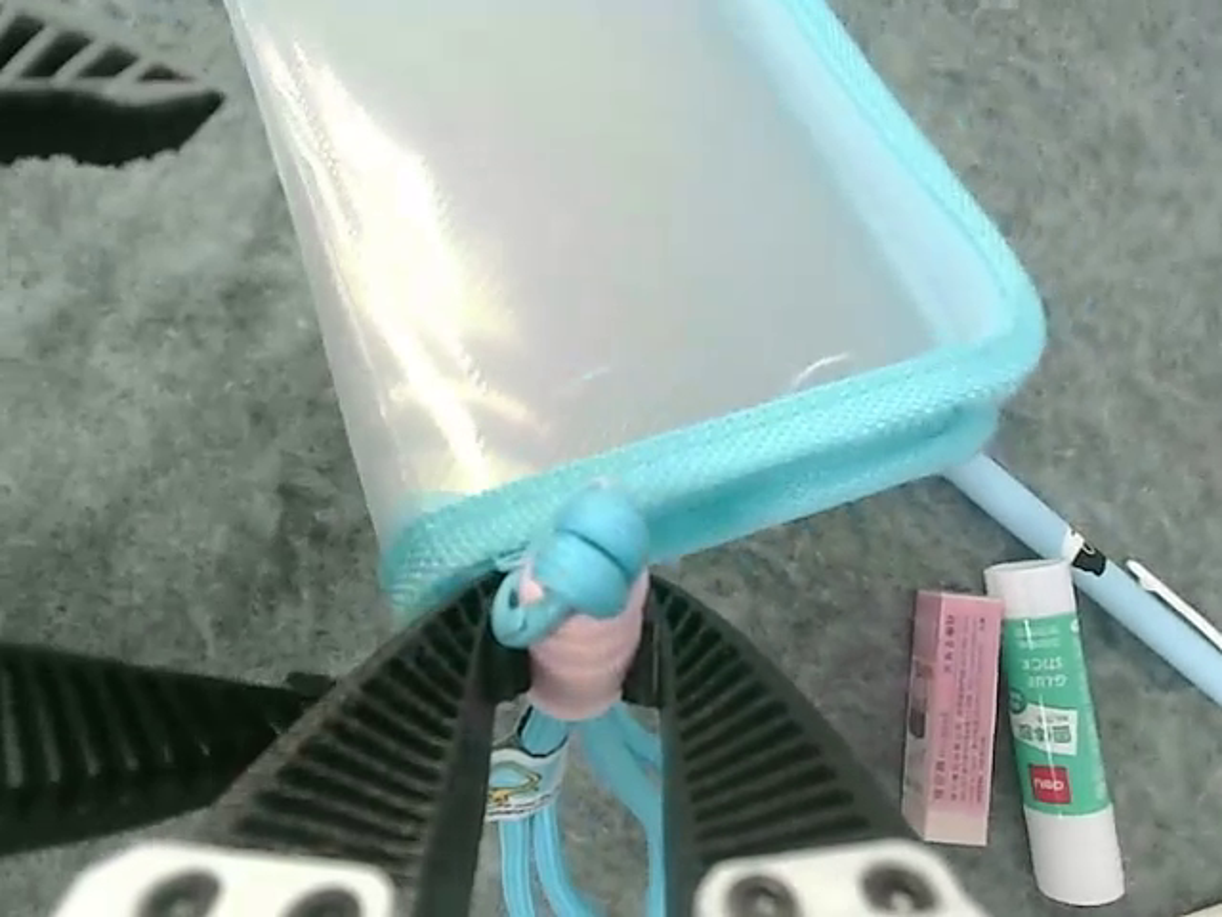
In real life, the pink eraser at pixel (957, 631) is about 0.058 m long.
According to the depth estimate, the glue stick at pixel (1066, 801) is 0.208 m from the camera.
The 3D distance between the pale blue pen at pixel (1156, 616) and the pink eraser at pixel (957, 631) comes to 0.058 m.
